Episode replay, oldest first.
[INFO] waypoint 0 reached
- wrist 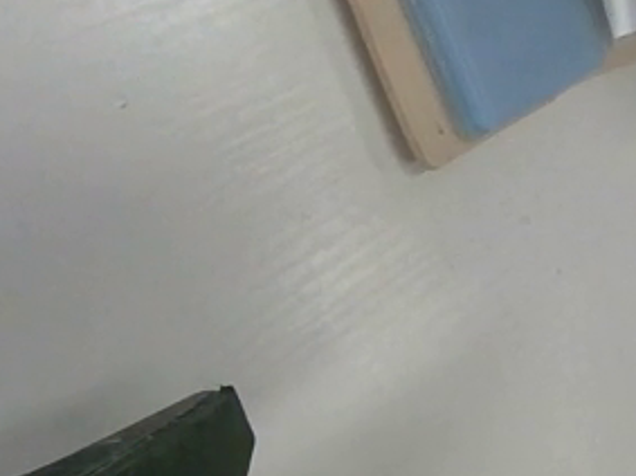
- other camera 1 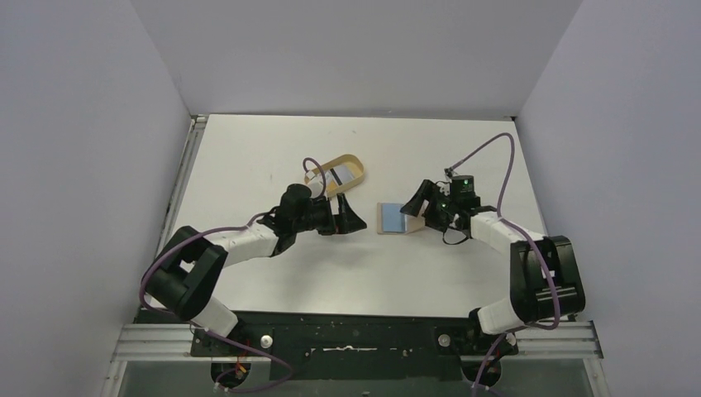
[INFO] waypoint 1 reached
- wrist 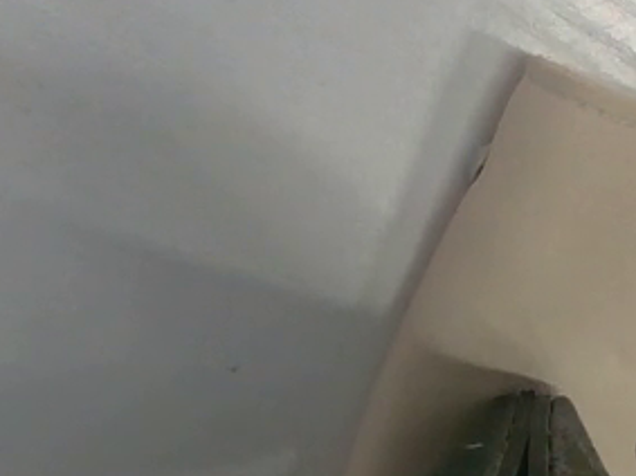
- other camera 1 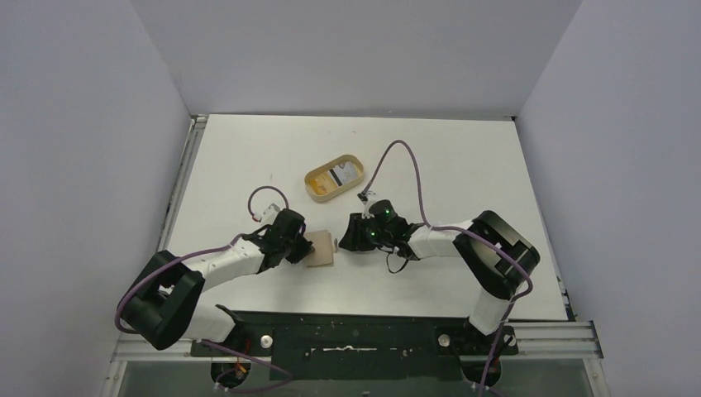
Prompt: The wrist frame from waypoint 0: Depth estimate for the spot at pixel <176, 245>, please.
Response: Around 0.216 meters.

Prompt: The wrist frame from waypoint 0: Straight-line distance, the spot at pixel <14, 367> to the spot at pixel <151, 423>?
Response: It comes to 0.072 meters.

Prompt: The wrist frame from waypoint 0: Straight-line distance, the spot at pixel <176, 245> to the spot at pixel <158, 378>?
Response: Just about 0.028 meters.

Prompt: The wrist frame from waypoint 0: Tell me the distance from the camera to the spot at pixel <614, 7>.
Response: Roughly 0.279 meters.

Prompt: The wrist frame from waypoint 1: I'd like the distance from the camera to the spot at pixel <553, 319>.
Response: Looks like 0.138 meters.

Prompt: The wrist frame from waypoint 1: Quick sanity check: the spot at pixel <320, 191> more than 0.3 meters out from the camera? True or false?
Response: false

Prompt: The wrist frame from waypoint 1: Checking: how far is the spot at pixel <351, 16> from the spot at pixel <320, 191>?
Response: About 0.022 meters apart.

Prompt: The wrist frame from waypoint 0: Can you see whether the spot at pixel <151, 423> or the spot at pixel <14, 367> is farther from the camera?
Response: The spot at pixel <14, 367> is further.

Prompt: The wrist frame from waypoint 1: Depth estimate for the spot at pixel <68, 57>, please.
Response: That's 0.114 meters.

